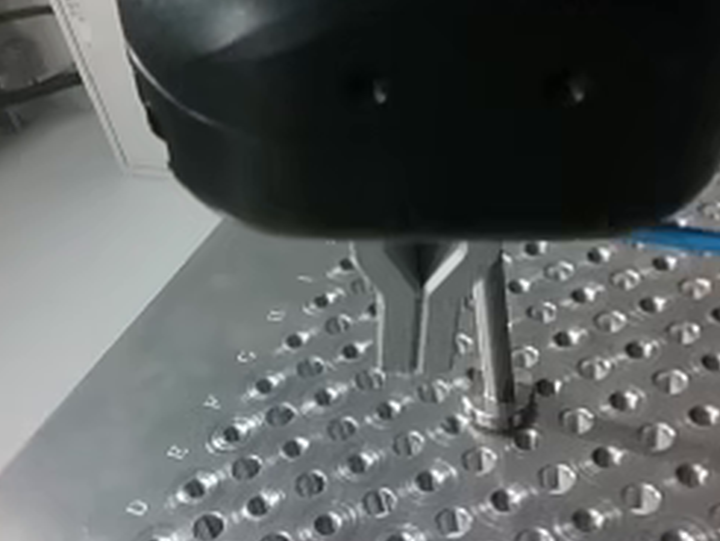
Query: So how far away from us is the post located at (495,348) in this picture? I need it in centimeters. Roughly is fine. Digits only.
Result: 23
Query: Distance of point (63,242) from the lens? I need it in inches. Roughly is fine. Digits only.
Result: 66
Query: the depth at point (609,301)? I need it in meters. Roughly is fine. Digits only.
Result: 0.27
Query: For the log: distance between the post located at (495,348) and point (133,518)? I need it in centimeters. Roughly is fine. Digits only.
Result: 11
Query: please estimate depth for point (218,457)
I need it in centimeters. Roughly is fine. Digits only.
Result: 25
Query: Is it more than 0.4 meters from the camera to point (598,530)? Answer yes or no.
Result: no
